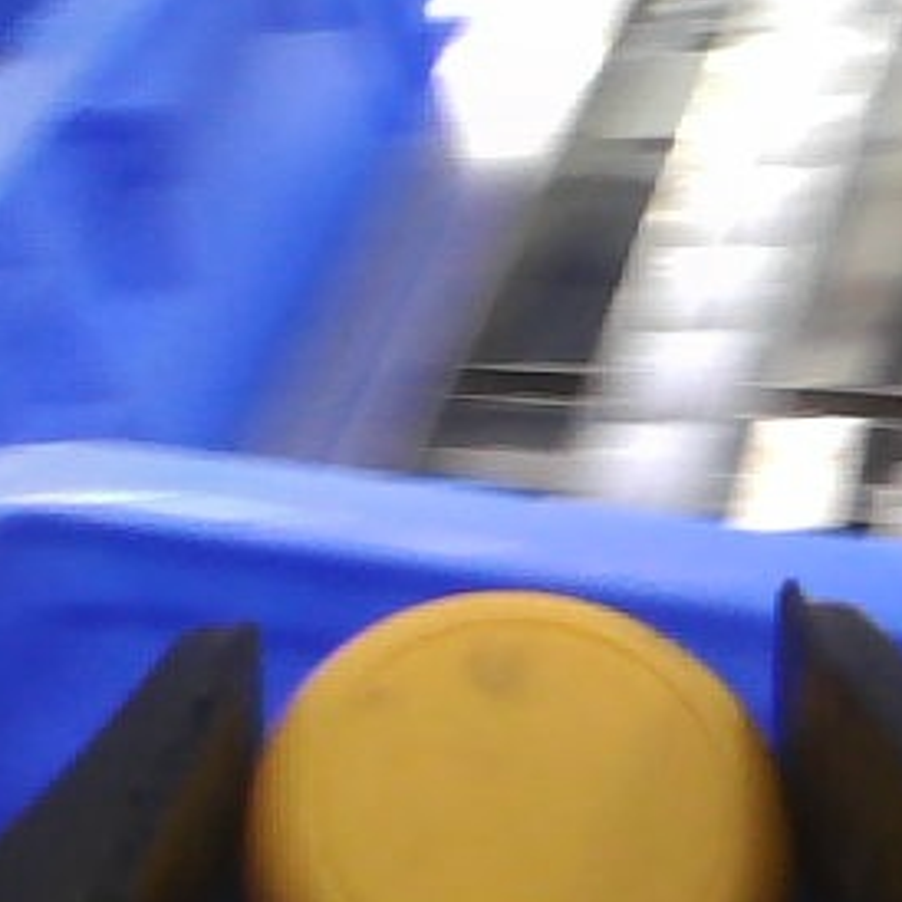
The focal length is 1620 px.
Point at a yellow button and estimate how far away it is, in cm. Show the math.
Pixel: (521, 850)
Opposite edges: (251, 855), (785, 855)
Size in the image = 785 - 251 = 534 px
Actual size ≈ 3.5 cm
Distance = focal length * actual size / size in the image = 1620 * 3.5 / 534 = 10.6 cm
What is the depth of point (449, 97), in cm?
60.7
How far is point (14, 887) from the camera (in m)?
0.080
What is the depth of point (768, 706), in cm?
24.7
